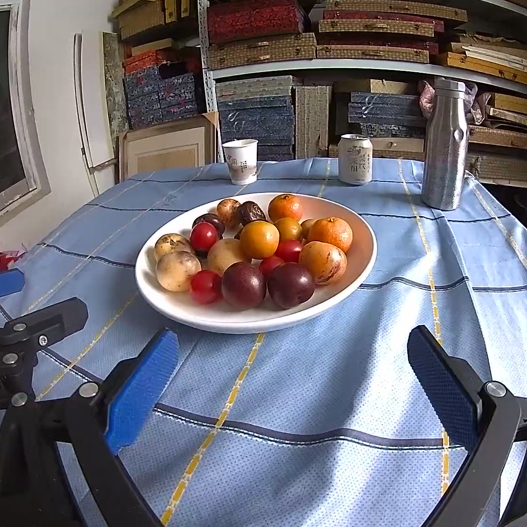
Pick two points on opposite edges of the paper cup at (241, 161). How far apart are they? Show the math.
True span ≈ 5.9 cm
Edges: (227, 165), (256, 159)
Span in pixels = √((256 − 227)² + (165 − 159)²) = 30 px
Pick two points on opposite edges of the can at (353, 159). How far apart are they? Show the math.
True span ≈ 6.3 cm
Edges: (338, 159), (372, 159)
Span in pixels = 372 − 338 = 34 px
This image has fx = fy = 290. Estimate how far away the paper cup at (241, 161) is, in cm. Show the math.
Distance = focal length × true span / span in pixels = 290 × 5.9 / 30 = 57.0 cm
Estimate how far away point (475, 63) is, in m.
0.907
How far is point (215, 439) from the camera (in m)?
0.150
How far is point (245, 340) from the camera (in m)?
0.230
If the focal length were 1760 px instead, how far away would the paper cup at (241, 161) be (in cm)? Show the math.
Distance = focal length × true span / span in pixels = 1760 × 5.9 / 30 = 346.1 cm
